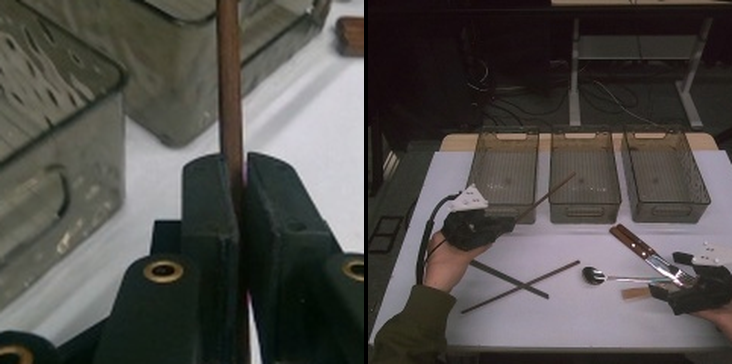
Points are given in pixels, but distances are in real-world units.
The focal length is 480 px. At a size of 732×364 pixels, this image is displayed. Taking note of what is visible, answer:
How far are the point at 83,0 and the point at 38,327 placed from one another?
0.14 m

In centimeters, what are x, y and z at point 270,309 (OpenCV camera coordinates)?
(1.5, 2.2, 8.1)

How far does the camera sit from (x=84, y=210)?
194 millimetres

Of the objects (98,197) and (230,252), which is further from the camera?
(98,197)

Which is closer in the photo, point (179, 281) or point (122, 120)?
point (179, 281)

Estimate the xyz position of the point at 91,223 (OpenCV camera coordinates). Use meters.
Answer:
(-0.039, 0.018, 0.207)

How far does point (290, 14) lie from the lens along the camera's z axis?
25.4cm

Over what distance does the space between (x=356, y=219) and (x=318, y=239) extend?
16.3 centimetres

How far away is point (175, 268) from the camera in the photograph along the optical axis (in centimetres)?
7.4

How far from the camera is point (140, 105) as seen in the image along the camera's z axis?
0.783 feet

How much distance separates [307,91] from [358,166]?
0.06m

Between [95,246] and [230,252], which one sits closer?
[230,252]

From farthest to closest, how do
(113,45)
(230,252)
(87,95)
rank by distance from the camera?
(113,45) → (87,95) → (230,252)

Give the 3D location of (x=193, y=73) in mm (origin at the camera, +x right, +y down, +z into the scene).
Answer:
(5, -47, 205)

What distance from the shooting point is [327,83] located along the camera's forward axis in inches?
11.17

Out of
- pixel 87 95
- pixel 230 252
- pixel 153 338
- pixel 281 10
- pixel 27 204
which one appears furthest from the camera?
pixel 281 10

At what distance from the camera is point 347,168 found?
0.810ft

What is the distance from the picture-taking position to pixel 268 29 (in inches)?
9.66

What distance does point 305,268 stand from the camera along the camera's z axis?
0.08 metres

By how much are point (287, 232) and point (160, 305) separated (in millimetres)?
26

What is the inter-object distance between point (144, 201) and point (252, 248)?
0.14m

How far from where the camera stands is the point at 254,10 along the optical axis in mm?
210

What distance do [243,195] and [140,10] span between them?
4.49 inches
